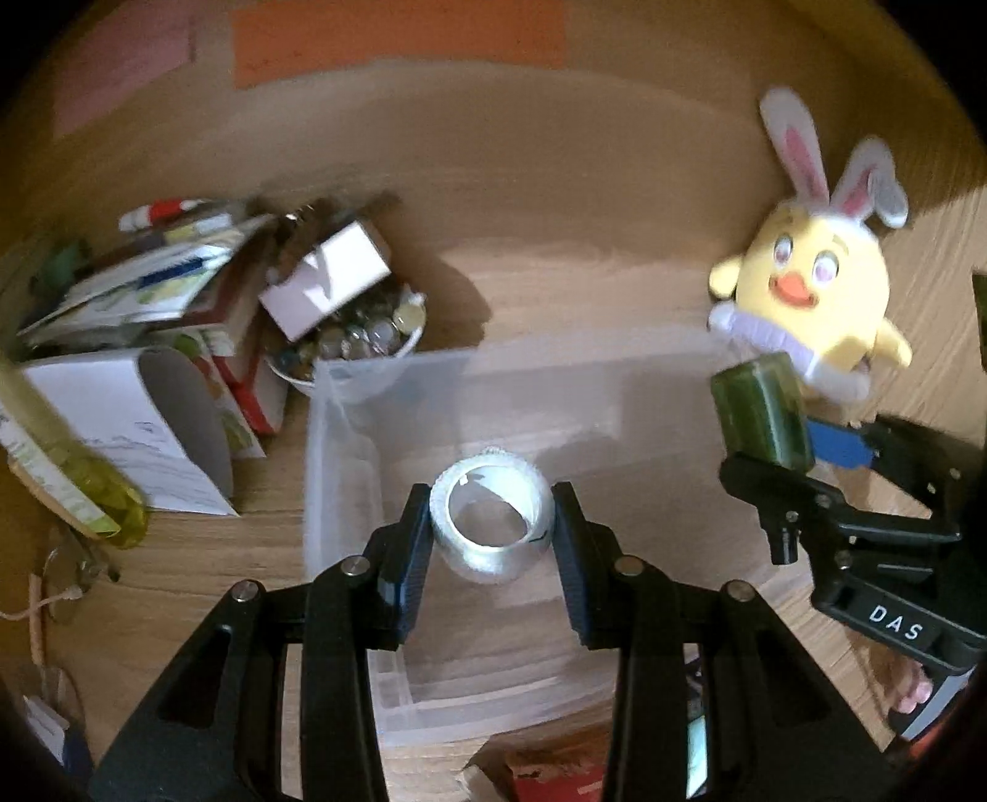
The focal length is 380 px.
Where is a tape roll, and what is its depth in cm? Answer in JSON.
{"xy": [498, 472], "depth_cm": 11.7}
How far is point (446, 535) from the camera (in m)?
0.10
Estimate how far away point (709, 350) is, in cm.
22.4
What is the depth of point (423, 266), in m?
0.27
